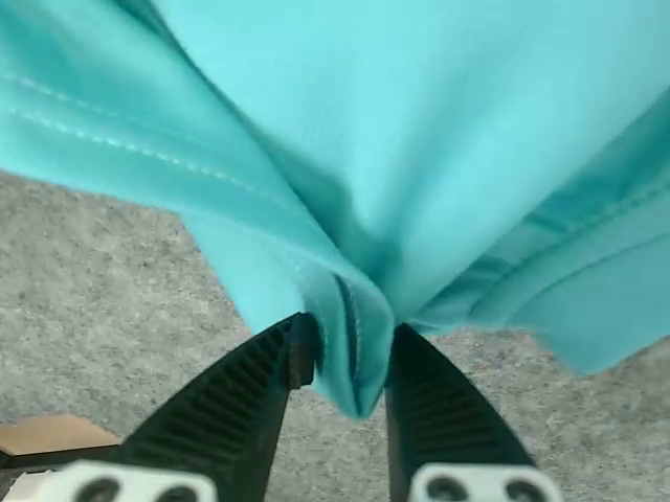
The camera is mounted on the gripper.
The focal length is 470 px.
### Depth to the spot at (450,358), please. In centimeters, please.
About 16.0 cm

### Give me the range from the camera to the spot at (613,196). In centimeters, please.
About 12.2 cm

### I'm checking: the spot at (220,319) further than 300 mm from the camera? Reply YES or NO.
NO

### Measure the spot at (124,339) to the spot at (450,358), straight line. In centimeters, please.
About 11.5 cm

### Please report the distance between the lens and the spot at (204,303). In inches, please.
About 6.2 in

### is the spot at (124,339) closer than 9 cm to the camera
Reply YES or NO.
NO

